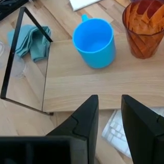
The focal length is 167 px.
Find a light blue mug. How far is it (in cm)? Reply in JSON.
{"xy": [95, 43], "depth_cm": 42.8}
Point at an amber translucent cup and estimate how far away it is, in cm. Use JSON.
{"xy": [146, 25], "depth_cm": 36.6}
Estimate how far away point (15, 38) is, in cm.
32.3
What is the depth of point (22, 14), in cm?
34.9
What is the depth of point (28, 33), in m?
0.495
